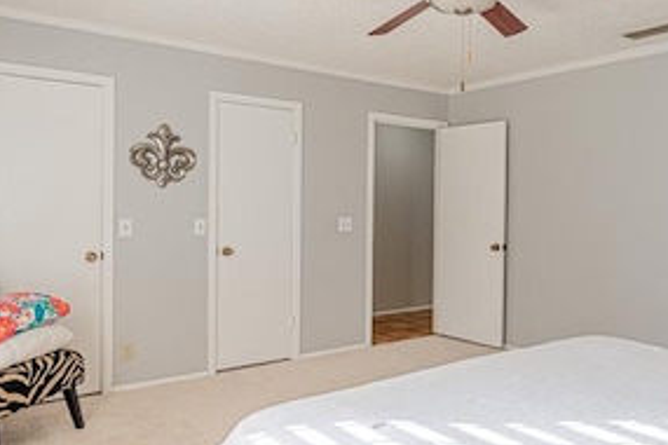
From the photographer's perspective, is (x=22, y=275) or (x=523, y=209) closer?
(x=22, y=275)

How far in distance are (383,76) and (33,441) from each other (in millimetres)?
3480

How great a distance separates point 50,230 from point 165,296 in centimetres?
82

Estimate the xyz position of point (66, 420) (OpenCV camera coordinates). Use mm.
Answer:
(-1446, 1104, 3880)

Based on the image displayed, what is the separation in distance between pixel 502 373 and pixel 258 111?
3122mm

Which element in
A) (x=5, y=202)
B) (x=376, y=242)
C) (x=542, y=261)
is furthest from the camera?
(x=376, y=242)

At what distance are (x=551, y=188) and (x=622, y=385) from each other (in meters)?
2.94

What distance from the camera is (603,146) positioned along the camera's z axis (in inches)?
175

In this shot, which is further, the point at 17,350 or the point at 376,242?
the point at 376,242

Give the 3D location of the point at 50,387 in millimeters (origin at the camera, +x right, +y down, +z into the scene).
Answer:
(-1334, 799, 3379)

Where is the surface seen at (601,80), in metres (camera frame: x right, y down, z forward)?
(1.96, -1.03, 4.46)

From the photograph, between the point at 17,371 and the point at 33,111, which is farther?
the point at 33,111

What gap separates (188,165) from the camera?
181 inches

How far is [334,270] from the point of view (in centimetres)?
531

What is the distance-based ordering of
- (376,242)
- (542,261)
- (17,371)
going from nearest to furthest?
(17,371) → (542,261) → (376,242)

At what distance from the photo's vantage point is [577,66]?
4.60 meters

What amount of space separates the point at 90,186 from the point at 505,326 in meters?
3.26

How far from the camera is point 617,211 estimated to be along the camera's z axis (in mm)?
4360

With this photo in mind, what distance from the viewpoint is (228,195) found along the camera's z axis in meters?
4.78

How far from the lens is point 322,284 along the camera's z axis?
525cm

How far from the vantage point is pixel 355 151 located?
17.5 ft

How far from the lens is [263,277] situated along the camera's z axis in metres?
4.97

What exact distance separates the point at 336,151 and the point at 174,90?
4.36 ft
